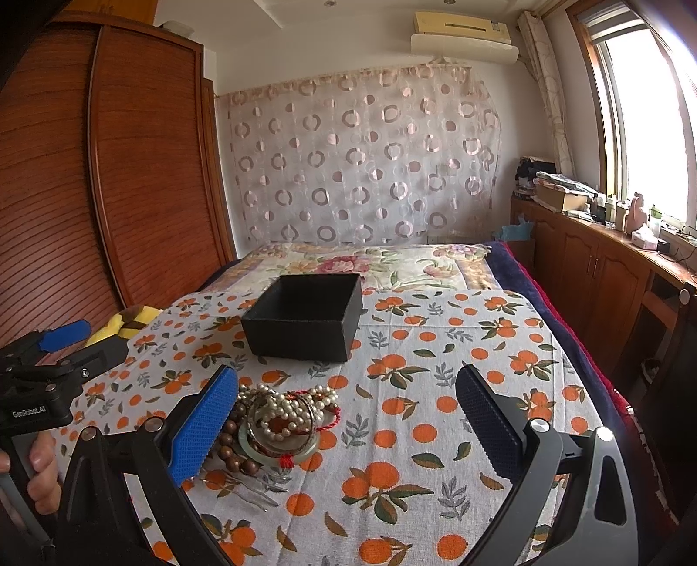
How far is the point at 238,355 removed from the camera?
33.0cm

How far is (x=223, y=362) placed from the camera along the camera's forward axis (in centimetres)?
31.6

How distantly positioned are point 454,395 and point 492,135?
2.213 meters

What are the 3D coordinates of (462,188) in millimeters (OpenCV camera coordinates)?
(923, -840, 1881)

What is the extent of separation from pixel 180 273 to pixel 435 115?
6.648 feet

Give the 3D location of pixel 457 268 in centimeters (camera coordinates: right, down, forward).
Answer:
(50.7, -11.6, 115.5)

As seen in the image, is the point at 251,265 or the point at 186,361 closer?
the point at 186,361

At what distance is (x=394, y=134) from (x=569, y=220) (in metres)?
1.401

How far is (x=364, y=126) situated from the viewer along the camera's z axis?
5.890 ft

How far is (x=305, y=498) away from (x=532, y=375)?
0.258 meters

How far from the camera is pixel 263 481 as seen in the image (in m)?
0.172

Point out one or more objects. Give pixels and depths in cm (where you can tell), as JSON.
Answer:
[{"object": "open black box", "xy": [305, 318]}, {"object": "orange-print cloth", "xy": [436, 392], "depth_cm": 24.4}]

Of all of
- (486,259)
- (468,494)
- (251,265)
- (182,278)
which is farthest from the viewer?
(251,265)

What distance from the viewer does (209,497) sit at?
5.96 inches

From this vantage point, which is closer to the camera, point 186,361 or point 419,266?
point 186,361

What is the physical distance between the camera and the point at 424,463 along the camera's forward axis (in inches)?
7.01

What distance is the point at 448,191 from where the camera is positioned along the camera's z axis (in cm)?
192.1

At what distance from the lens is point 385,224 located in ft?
7.030
